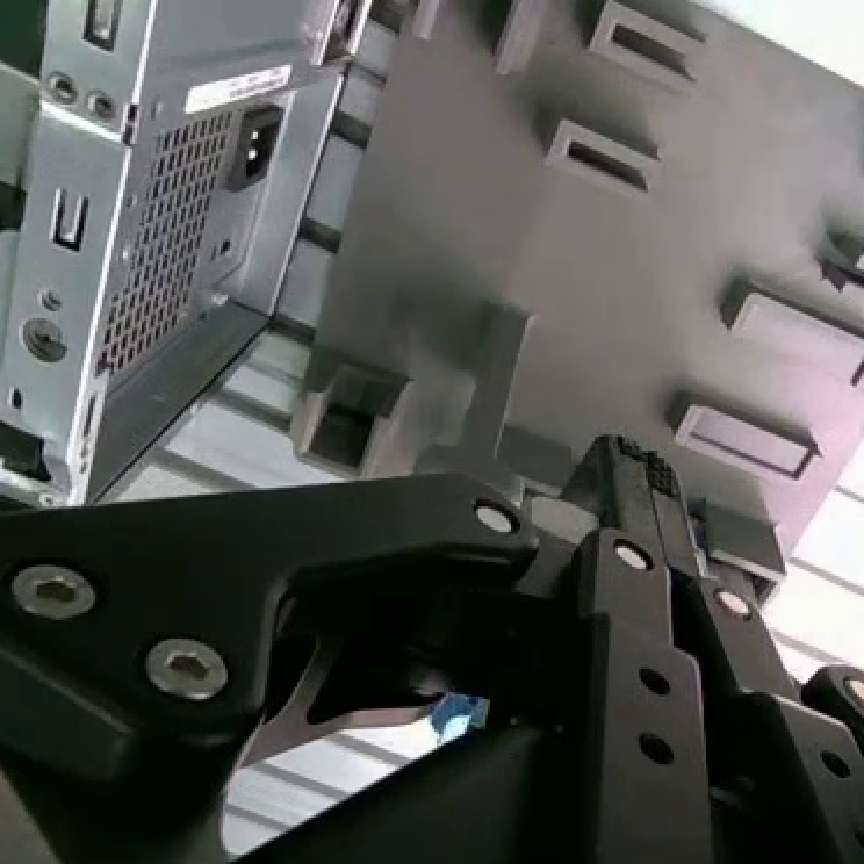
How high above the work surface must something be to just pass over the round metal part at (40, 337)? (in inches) 6.7
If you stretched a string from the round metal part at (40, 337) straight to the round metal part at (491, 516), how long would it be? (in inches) 5.0
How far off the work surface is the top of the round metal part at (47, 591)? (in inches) 11.4
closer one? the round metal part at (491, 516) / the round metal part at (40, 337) round metal part at (491, 516)
